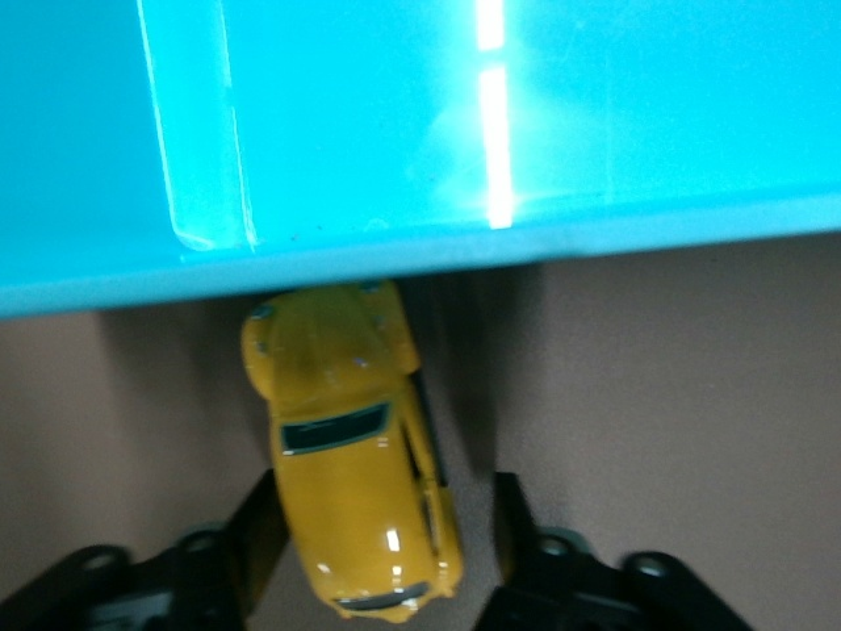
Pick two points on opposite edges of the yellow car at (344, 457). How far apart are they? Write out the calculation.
Physical size ≈ 4.0 cm
Endpoints: (276, 475), (428, 435)
Size in the image = √((428 - 276)² + (475 - 435)²) = 157 px
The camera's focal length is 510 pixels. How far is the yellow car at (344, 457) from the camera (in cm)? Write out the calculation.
Depth = focal length × physical size / size in the image = 510 × 4.0 / 157 = 13.0 cm
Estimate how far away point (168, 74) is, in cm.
15.1
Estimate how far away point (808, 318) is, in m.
0.158
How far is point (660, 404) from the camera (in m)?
0.163
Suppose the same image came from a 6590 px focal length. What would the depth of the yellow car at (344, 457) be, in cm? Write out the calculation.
Depth = focal length × physical size / size in the image = 6590 × 4.0 / 157 = 167.9 cm
